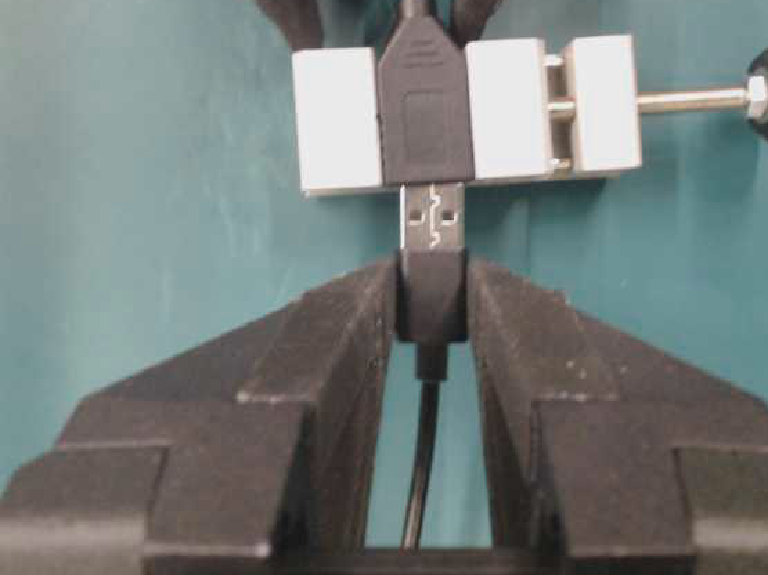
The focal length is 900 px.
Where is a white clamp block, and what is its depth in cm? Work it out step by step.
Position in the image: (601, 71)
Opposite edges: (596, 38), (608, 174)
Span in pixels = sqrt((608 - 596)^2 + (174 - 38)^2) = 137 px
Physical span ≈ 2.5 cm
Distance from the camera = focal length * physical span / span in pixels = 900 * 2.5 / 137 = 16.4 cm
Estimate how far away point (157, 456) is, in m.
0.080
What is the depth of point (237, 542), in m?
0.070
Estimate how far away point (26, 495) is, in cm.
7.4
